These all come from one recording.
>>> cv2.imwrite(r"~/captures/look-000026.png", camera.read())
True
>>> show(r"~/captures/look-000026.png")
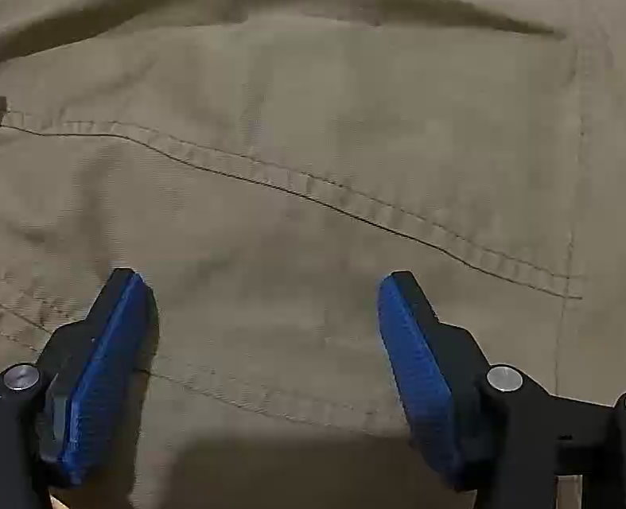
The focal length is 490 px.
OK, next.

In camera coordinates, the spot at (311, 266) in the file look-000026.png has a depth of 13.5 cm.
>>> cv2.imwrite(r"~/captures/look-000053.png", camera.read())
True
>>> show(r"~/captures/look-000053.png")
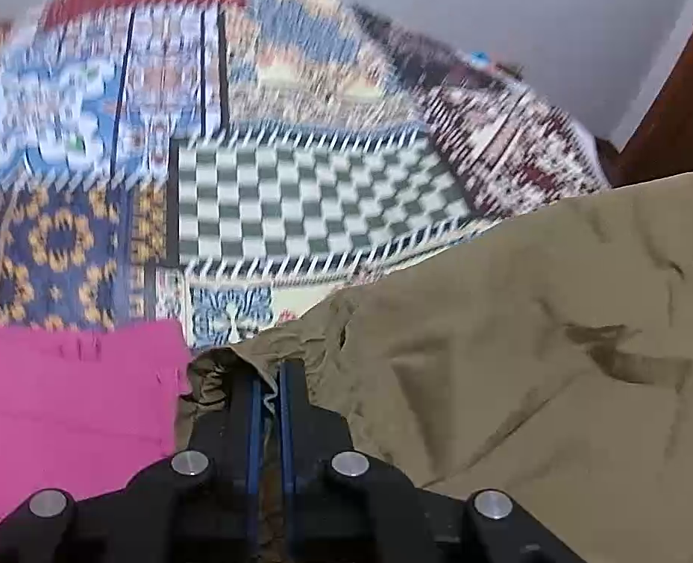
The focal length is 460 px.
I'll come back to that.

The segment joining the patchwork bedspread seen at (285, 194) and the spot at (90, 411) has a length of 19.6 cm.
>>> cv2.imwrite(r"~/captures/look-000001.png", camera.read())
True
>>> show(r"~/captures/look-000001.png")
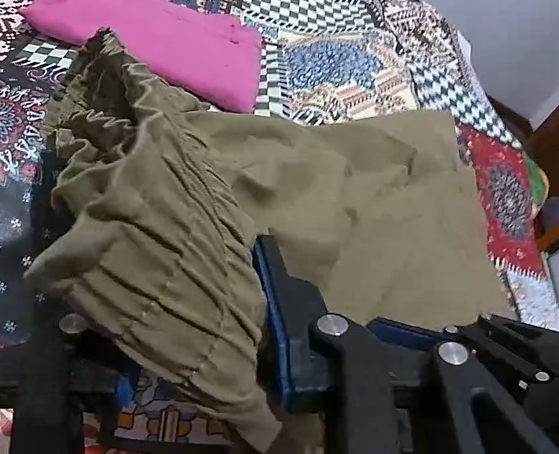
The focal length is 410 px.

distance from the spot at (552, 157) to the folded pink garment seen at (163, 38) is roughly 235.7 cm
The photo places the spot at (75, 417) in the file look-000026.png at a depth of 7.0 cm.
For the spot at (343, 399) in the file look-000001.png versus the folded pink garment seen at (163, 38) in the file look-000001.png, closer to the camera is the spot at (343, 399) in the file look-000001.png.
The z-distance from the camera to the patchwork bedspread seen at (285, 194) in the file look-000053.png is 31.7 cm.
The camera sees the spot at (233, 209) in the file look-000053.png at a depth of 30.1 cm.
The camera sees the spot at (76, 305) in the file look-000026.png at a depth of 12.4 cm.
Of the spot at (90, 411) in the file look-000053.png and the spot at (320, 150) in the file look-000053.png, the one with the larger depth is the spot at (320, 150) in the file look-000053.png.
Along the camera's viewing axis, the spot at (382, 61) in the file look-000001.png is 44.8 cm out.
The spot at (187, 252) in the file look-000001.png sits 9.0 cm from the camera.
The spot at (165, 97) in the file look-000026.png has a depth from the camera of 15.5 cm.
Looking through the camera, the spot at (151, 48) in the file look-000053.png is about 32.6 cm away.
